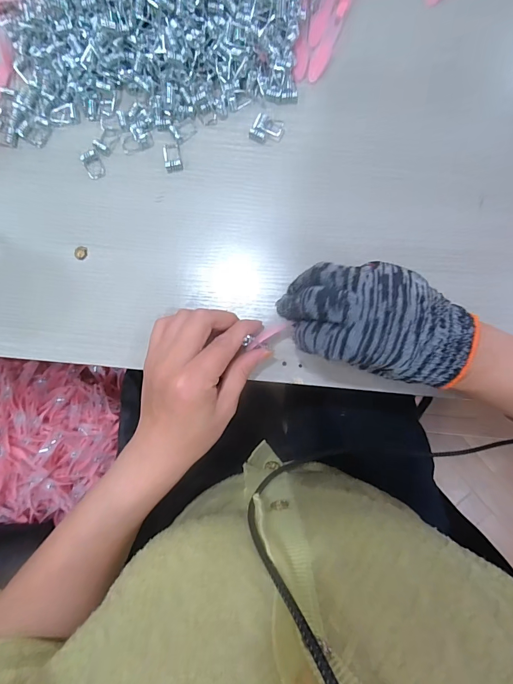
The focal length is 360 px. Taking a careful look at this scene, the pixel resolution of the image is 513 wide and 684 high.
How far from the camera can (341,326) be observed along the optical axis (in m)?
0.223

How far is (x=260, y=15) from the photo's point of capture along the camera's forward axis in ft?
0.928

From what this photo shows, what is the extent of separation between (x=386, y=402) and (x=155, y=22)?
41.2 cm

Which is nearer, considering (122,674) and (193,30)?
(122,674)

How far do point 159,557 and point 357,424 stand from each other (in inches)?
9.49

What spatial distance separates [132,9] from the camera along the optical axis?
0.286 m

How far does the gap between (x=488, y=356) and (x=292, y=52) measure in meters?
0.287

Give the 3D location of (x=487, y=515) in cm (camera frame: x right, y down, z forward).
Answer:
(63.9, 47.9, 98.1)

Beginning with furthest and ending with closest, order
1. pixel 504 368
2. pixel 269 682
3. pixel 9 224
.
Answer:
pixel 9 224 → pixel 504 368 → pixel 269 682

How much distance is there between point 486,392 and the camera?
0.236 meters

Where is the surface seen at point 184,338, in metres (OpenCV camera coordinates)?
(-0.052, -0.003, 0.253)

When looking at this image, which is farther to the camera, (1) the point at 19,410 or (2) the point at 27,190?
(1) the point at 19,410

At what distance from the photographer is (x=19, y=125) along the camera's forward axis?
311mm

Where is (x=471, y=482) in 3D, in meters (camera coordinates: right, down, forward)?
(0.605, 0.396, 1.003)

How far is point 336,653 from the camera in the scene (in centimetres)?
17.2

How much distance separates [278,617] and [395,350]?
158 millimetres

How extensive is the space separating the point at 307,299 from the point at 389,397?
226 millimetres

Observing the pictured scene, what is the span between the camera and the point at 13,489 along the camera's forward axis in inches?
26.74

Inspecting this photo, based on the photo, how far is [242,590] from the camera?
200 mm

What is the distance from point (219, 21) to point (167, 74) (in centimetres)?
5.7

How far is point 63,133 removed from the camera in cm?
31.2

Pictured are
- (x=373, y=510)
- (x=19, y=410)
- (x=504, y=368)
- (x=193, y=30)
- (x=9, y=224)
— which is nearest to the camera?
(x=504, y=368)
